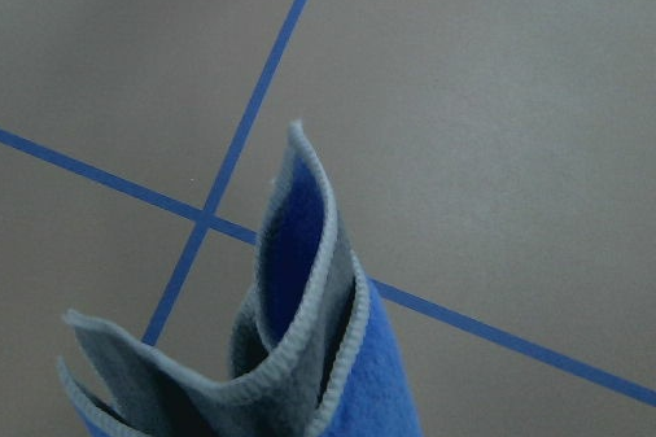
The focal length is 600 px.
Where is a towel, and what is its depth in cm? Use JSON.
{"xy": [314, 394], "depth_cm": 14.4}
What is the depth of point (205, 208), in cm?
45.0
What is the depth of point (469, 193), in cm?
46.1
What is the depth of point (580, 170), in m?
0.47
